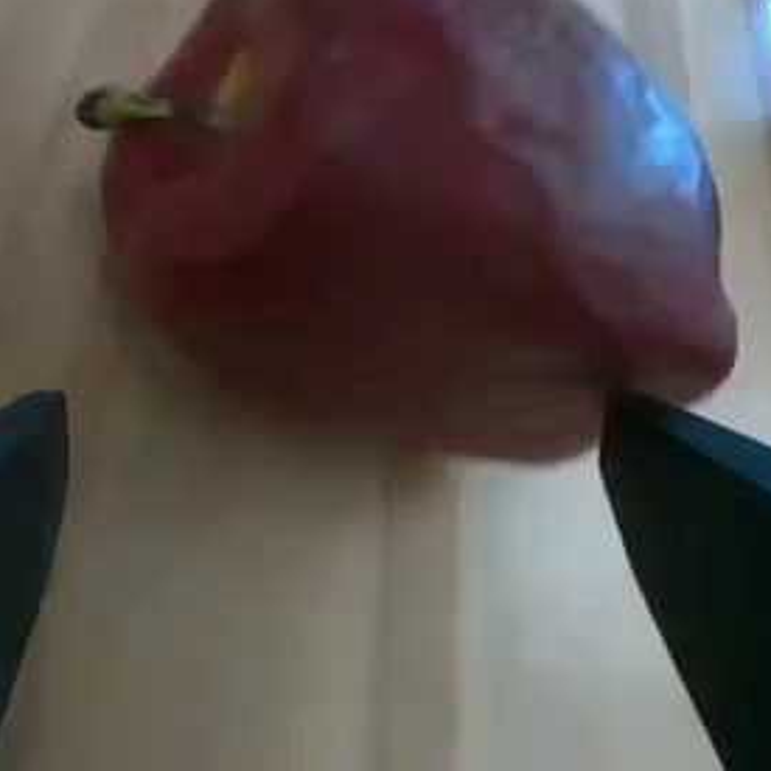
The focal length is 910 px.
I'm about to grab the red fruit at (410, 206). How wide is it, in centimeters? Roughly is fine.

8 centimeters

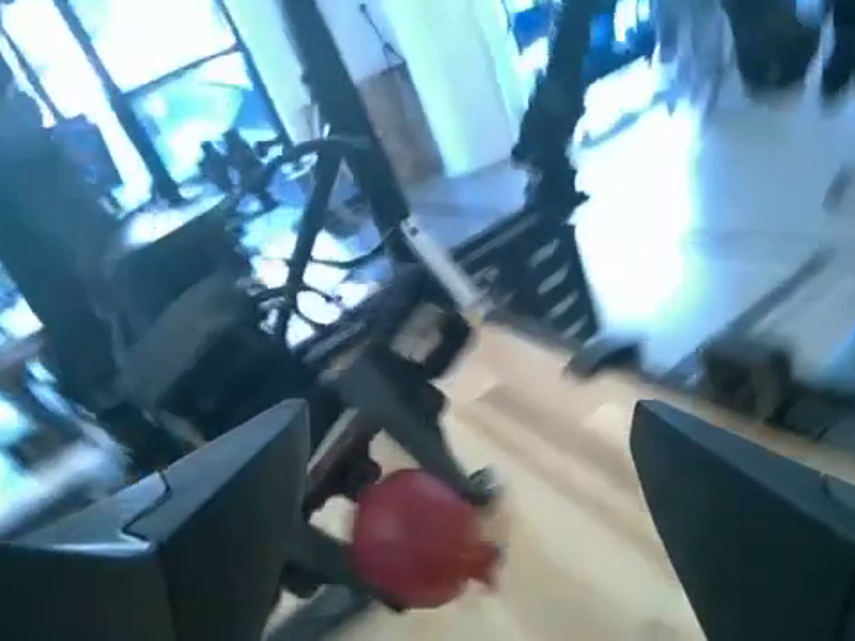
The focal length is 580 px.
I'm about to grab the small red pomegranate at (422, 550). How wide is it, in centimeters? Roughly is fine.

4 centimeters

